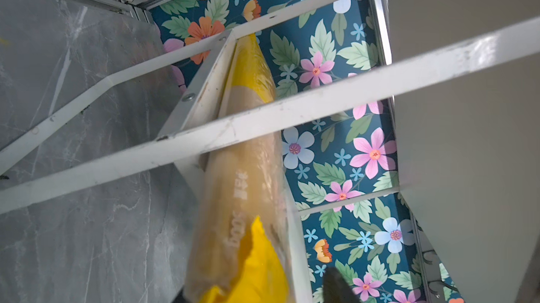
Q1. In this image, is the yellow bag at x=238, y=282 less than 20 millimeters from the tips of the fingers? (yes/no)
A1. No.

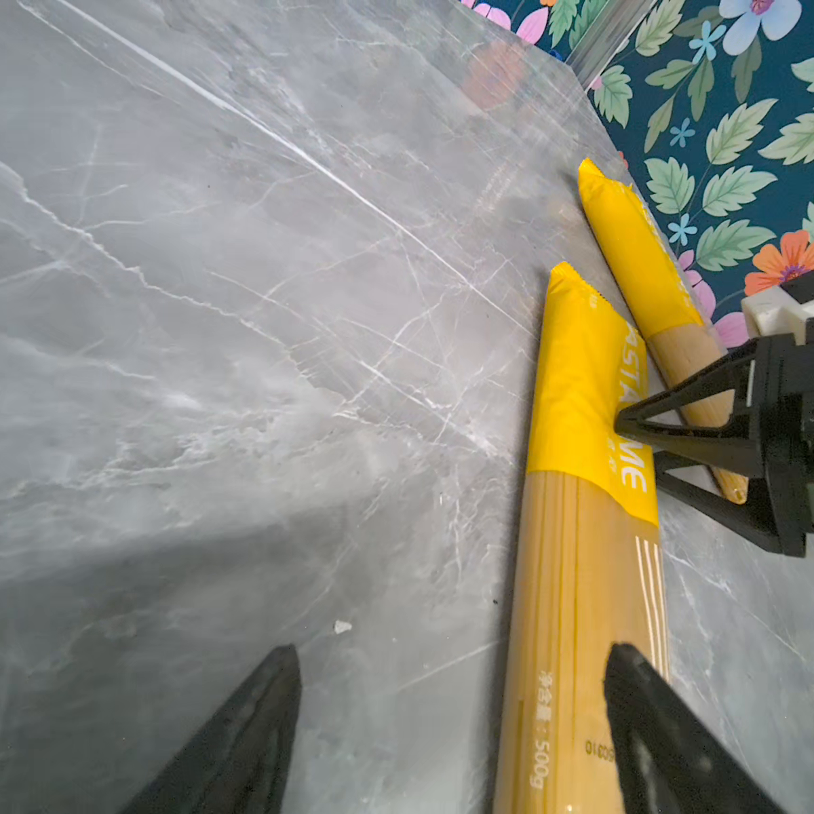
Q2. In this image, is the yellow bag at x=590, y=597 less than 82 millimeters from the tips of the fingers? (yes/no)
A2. No.

